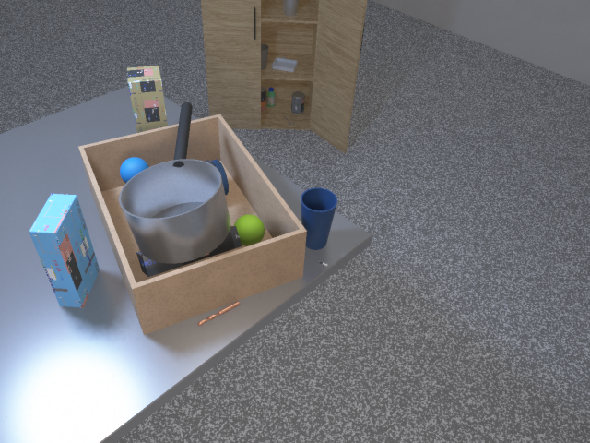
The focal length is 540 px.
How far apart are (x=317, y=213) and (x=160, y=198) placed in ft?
0.942

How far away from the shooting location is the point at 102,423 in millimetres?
779

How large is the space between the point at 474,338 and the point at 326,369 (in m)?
0.587

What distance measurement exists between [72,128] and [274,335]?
1.057 meters

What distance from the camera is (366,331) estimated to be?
6.658ft

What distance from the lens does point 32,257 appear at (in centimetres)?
100.4

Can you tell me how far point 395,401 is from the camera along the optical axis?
1.826 metres

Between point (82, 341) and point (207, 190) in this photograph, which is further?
point (207, 190)

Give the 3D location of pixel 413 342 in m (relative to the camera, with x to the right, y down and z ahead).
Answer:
(0.443, 0.454, 2.003)

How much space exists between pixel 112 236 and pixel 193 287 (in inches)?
6.26

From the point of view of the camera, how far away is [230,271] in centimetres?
89.1

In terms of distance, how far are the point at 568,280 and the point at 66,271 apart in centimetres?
208.2

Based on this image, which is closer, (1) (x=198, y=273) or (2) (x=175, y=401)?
(1) (x=198, y=273)

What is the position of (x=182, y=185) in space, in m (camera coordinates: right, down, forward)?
(-0.206, -0.065, 0.978)

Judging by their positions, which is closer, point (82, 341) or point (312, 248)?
point (82, 341)

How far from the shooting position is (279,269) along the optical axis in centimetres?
95.0

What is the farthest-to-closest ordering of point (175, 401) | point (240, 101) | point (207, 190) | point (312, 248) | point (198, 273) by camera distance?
point (240, 101) > point (175, 401) > point (312, 248) > point (207, 190) > point (198, 273)

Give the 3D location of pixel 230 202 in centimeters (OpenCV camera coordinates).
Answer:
(-13.6, -4.0, 113.6)

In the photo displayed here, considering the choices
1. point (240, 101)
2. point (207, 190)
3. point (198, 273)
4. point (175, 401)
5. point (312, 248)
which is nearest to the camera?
point (198, 273)

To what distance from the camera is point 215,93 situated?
9.242ft

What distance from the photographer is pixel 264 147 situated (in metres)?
2.861

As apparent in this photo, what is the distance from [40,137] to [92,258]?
0.489 metres

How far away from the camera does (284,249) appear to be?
3.019ft
